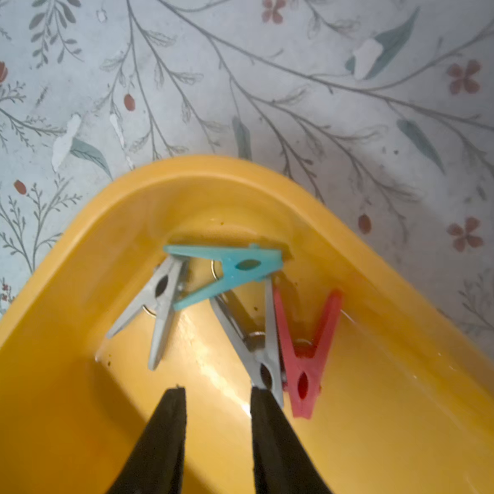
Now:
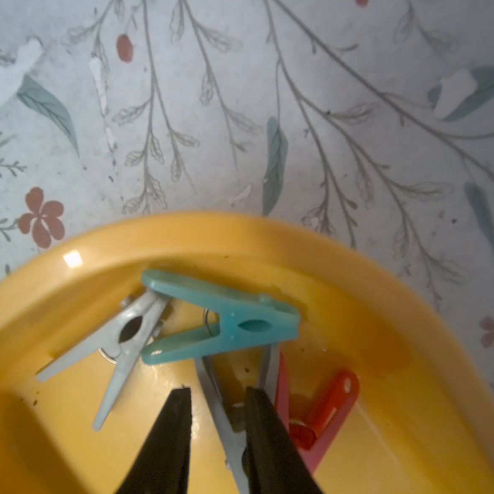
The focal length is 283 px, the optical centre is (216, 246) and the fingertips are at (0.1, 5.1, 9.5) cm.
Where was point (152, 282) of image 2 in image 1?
[169, 247]
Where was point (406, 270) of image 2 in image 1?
[367, 201]
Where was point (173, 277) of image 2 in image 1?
[185, 244]
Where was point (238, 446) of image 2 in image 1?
[255, 363]
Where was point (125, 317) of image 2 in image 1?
[156, 278]
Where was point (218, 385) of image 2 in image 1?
[235, 322]
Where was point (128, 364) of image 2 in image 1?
[164, 312]
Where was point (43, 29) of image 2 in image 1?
[79, 106]
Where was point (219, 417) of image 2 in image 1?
[238, 346]
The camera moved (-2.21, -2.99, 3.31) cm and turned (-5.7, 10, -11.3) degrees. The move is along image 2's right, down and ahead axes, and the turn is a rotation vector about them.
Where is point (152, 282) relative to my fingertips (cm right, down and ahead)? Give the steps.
Same point in image 1: (169, 247)
Lens distortion: small
Without the rotation = (169, 247) rotated by (5.7, -10, 11.3) degrees = (120, 203)
Shift in y = 203 - 282 = -79 px
Pixels from centre = 203 - 246 = -43 px
Depth = (focal length · move down - pixels from centre · move ahead) / shift = (283 · (-2.99) - (-43) · 3.31) / (-79) = (-846.17 - (-142.33)) / (-79) = -703.84 / (-79) = 8.9 cm
Right of the camera = (x - centre x) · depth / focal length = (152 - 216) · 8.9 / 283 = -2.0 cm
Down from the camera = (y - centre y) · depth / focal length = (282 - 246) · 8.9 / 283 = 1.1 cm
Offset = (right, down, depth) - fingertips = (-2.0, 1.1, 8.9) - (0.1, 5.1, 9.5) = (-2.1, -4.0, -0.6) cm
Between the fingers? no
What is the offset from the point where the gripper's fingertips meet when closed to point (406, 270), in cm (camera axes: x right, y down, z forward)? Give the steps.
Same point in image 1: (367, 201)
Lens distortion: small
Without the rotation = (367, 201) rotated by (5.7, -10, 11.3) degrees = (318, 200)
Shift in x = 318 - 406 = -88 px
Pixels from centre = 318 - 216 = 102 px
Depth = (focal length · move right - pixels from centre · move ahead) / shift = (283 · (-2.21) - 102 · 3.31) / (-88) = (-625.43 - 337.62) / (-88) = -963.05 / (-88) = 10.9 cm
Right of the camera = (x - centre x) · depth / focal length = (406 - 216) · 10.9 / 283 = 7.3 cm
Down from the camera = (y - centre y) · depth / focal length = (270 - 246) · 10.9 / 283 = 0.9 cm
Offset = (right, down, depth) - fingertips = (7.3, 0.9, 10.9) - (0.1, 5.1, 9.5) = (7.2, -4.2, 1.4) cm
Between the fingers? no
